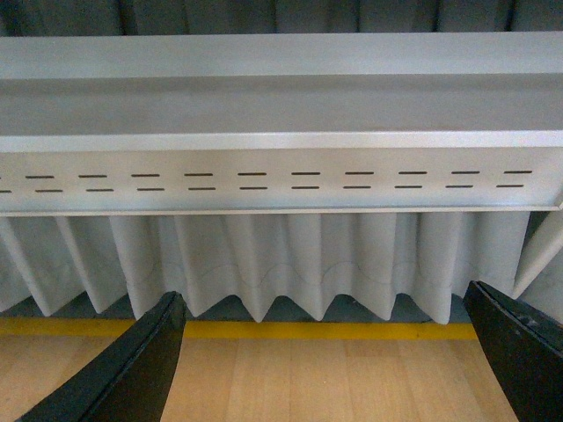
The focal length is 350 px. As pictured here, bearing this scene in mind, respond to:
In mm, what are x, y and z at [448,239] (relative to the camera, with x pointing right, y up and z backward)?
(322, -47, -674)

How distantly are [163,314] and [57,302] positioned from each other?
0.731 metres

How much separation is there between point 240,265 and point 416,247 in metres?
0.378

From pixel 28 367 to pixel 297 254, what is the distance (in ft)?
2.099

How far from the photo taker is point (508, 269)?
66.8cm

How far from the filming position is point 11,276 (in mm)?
720

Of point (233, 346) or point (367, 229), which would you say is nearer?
point (367, 229)

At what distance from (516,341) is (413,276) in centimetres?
68.9

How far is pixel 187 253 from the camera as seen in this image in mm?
731

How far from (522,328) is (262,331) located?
0.796 m

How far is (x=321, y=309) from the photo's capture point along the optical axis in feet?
2.158

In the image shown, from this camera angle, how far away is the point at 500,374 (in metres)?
0.086

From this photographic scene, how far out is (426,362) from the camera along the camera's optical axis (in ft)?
2.455

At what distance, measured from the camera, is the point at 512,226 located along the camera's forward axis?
0.649m

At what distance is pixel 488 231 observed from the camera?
0.675m

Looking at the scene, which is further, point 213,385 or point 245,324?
point 245,324

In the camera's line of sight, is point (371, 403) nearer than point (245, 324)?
Yes

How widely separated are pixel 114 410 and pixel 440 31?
25.98 inches

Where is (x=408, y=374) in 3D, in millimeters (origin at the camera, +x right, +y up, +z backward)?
(264, -333, -724)

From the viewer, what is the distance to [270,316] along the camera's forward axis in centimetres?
84.3

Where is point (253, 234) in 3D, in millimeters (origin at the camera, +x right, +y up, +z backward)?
(-56, -38, -703)
